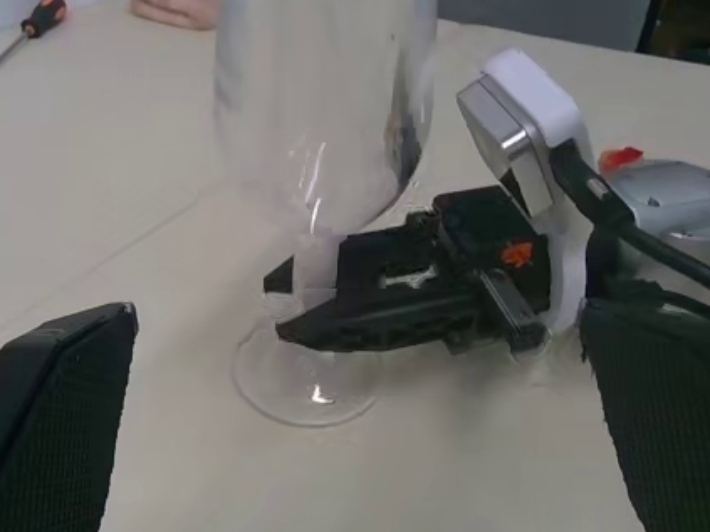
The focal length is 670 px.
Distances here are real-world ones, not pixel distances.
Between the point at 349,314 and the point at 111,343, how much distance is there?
0.162 meters

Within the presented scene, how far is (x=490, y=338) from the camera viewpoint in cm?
26.1

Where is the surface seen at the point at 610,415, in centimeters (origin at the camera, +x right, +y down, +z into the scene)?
(3.7, 2.2, 9.8)

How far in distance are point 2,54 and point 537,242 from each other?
0.580 metres

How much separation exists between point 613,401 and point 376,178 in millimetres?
119

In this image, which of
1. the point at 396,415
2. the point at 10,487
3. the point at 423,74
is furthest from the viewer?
the point at 396,415

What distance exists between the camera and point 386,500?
9.86 inches

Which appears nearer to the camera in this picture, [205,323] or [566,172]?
[566,172]

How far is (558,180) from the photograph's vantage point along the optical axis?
20.8cm

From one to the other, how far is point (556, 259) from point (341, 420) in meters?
0.107

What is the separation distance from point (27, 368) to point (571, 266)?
20.8 cm

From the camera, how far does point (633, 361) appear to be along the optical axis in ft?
0.298

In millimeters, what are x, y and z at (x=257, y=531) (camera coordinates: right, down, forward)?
(-35, 95, 237)

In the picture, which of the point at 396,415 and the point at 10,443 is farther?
the point at 396,415

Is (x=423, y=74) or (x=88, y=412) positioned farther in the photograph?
(x=423, y=74)

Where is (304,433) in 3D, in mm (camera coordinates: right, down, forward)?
(-20, 69, 274)

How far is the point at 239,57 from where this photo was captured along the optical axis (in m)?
0.187

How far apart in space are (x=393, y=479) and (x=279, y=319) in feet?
0.252

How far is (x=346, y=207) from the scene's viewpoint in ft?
0.675

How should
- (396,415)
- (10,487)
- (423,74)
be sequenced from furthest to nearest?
(396,415) > (423,74) > (10,487)

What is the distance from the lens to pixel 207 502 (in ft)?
0.803

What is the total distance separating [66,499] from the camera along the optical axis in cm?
7.2

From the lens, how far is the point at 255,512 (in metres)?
0.243
